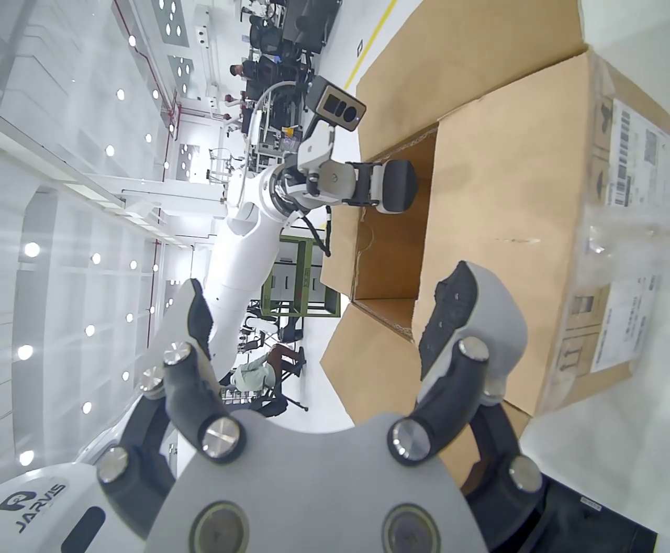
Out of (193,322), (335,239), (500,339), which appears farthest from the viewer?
(335,239)

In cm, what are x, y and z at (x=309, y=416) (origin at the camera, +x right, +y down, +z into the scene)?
(-21.4, 186.1, 312.0)

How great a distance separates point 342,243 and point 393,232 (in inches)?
3.92

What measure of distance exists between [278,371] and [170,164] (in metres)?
5.308

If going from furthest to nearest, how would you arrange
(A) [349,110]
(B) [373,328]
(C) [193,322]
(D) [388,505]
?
1. (B) [373,328]
2. (A) [349,110]
3. (C) [193,322]
4. (D) [388,505]

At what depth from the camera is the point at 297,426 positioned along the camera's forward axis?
346.7cm

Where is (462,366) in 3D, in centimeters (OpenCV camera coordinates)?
(3.9, 2.8, 6.9)

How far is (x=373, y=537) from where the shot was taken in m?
0.043

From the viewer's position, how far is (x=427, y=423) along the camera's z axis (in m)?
0.061

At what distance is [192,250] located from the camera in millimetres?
6499

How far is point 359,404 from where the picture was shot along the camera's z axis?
1.099 ft

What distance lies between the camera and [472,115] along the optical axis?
201mm

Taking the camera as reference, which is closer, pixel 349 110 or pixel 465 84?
pixel 465 84

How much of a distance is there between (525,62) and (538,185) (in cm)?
8.7

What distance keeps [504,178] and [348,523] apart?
218 millimetres

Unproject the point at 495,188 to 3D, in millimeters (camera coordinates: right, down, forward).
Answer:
(130, -62, 185)

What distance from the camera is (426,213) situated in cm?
46.8

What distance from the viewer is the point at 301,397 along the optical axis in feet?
11.410

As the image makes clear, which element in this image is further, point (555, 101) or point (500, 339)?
point (555, 101)

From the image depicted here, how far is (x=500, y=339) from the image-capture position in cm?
7.6

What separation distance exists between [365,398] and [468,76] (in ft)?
1.198

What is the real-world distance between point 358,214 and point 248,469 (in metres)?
0.414

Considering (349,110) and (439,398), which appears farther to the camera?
(349,110)
